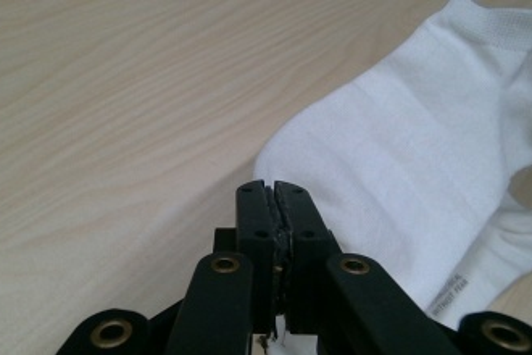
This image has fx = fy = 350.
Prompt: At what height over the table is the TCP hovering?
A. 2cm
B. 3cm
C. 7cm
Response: C

